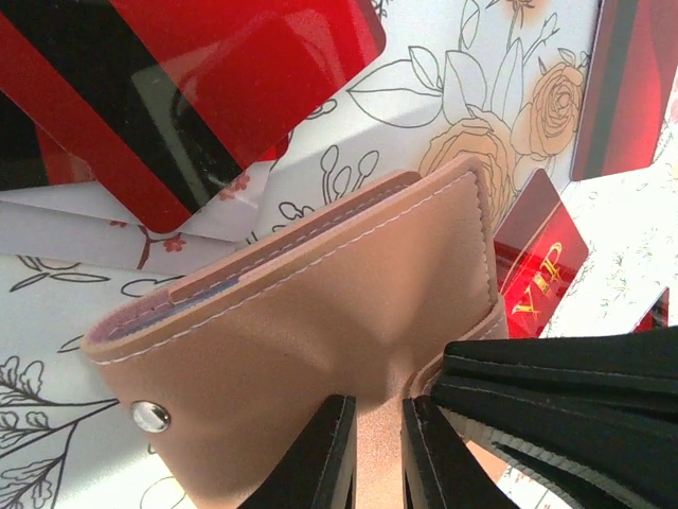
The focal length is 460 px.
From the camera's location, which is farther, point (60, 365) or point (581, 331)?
point (581, 331)

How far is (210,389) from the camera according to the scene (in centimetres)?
7.9

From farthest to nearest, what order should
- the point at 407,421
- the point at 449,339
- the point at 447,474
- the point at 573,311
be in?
1. the point at 573,311
2. the point at 449,339
3. the point at 407,421
4. the point at 447,474

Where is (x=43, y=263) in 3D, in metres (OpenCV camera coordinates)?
(-0.044, 0.001, 0.071)

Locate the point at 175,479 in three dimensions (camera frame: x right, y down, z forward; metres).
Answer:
(-0.032, 0.044, 0.091)

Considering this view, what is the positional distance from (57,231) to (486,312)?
90 mm

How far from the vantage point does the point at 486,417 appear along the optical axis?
0.276 feet

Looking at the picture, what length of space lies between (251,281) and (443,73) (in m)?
0.063

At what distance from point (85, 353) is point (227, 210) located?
0.032 m

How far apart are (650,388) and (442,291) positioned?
43 mm

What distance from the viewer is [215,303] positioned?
7.6 cm

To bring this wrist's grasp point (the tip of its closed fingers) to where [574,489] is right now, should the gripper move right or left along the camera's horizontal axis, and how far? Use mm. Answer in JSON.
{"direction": "right", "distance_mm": 40}

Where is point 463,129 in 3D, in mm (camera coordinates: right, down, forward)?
(30, -30, 109)

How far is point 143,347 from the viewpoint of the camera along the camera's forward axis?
7.2 centimetres

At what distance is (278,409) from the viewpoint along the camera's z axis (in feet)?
0.286

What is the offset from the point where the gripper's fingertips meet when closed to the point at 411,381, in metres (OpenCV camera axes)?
(0.008, -0.006, 0.007)

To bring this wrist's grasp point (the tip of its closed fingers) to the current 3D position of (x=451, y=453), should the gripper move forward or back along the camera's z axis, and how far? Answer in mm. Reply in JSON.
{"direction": "back", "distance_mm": 30}

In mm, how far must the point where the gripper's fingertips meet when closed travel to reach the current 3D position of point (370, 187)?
48

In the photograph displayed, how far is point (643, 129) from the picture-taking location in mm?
158

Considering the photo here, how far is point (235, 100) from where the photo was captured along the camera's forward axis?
0.244ft

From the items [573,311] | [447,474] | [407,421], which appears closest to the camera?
[447,474]

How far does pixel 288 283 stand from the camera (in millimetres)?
81

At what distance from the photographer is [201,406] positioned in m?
0.080

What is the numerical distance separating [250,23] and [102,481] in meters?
0.084

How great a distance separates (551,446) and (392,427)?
0.126ft

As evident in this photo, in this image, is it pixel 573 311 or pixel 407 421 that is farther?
pixel 573 311

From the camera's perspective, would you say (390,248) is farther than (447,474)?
Yes
